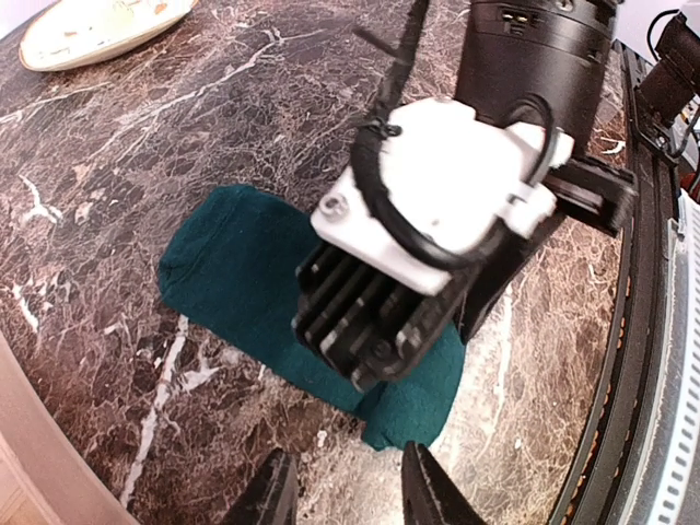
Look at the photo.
Query: gripper-frame offset to the dark teal-green fabric sock at (x=226, y=267)? Round it.
Result: Left: 6 cm, then up: 1 cm, then forward: 11 cm
